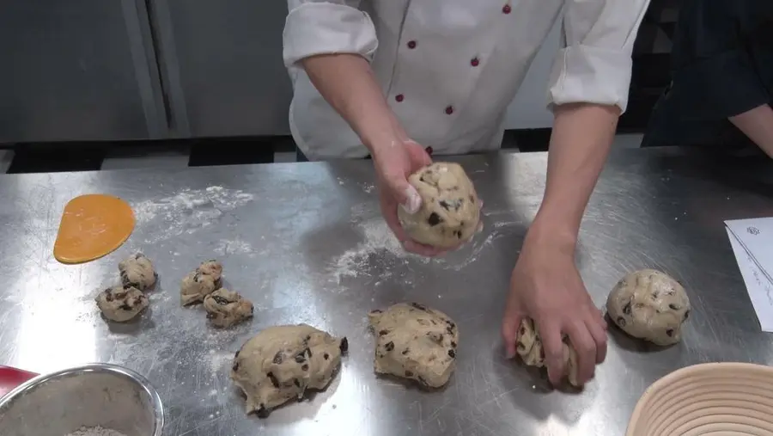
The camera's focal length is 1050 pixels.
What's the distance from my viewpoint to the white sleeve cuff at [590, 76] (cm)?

The white sleeve cuff at [590, 76] appears at a camera distance of 150.0cm.

